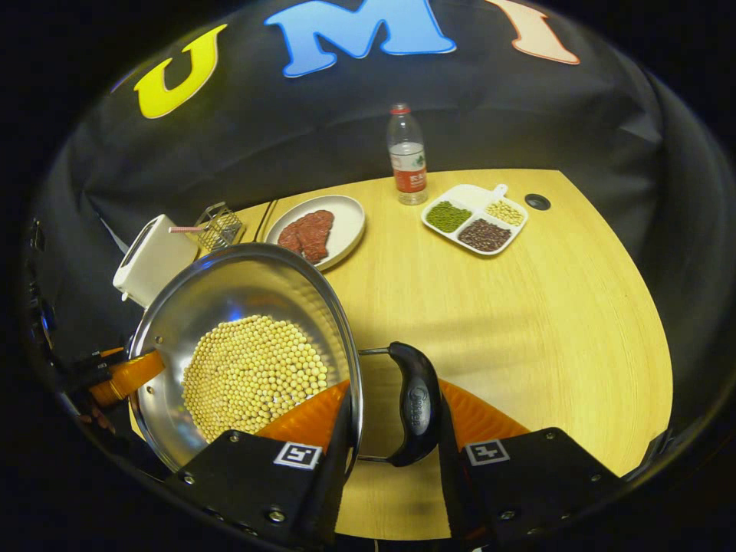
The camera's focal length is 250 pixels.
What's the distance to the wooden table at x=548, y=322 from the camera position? About 245 mm
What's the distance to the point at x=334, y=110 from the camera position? About 396 mm
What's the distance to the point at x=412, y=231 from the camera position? About 413 mm
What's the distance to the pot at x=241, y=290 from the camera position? About 229 mm
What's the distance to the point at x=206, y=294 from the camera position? About 227 mm
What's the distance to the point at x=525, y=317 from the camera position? About 261 mm
